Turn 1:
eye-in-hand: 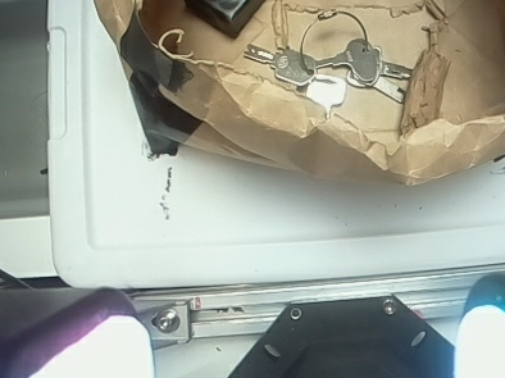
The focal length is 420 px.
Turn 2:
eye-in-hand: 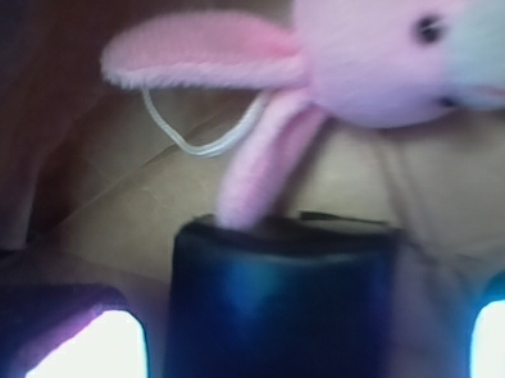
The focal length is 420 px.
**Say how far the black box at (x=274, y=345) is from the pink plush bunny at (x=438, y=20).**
59 mm

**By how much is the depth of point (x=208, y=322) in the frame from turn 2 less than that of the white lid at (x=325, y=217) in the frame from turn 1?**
206 mm

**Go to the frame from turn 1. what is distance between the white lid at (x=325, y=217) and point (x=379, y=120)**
75 mm

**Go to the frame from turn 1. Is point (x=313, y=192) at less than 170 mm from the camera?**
No

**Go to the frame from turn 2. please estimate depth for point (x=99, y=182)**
108 mm

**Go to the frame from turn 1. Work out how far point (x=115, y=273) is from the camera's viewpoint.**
297 mm

